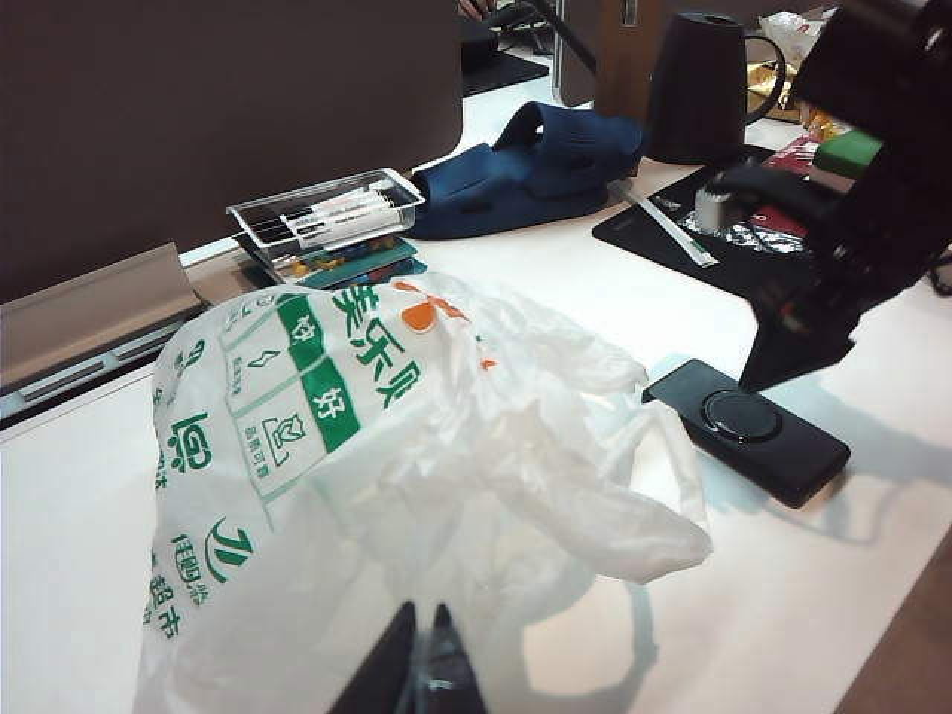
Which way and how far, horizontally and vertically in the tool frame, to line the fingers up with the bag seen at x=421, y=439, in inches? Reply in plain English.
To line the gripper up with the bag seen at x=421, y=439 in its own frame, it should move 0.8in left and 3.1in down.
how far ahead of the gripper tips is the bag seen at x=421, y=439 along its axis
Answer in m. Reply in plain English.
The approach depth from the fingertips to the bag seen at x=421, y=439 is about 0.155m.
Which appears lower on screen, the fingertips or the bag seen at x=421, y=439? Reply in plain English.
The fingertips are lower in the frame.
